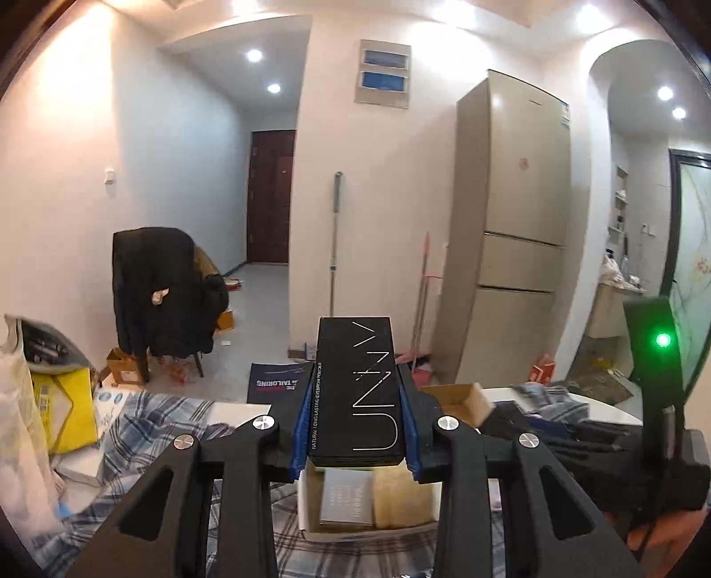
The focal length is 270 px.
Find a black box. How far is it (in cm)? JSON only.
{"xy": [356, 416], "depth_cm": 9.2}
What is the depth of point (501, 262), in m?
1.122
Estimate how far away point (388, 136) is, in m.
1.357
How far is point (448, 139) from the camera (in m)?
1.358
